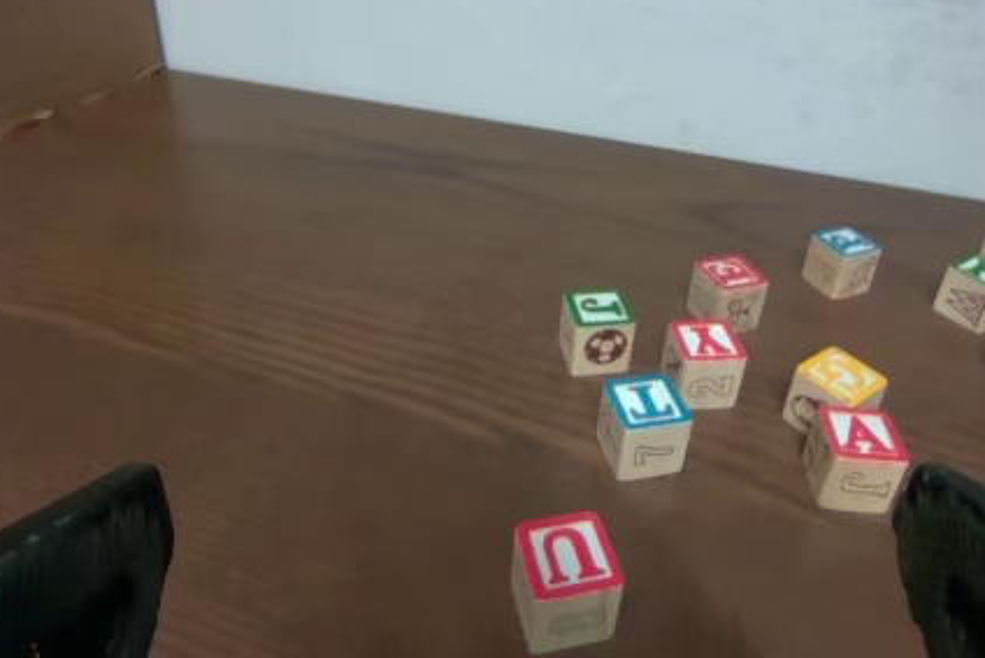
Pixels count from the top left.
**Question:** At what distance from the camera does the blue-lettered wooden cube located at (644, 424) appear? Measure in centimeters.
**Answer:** around 30.3 cm

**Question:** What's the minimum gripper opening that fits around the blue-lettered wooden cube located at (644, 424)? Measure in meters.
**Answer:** around 0.039 m

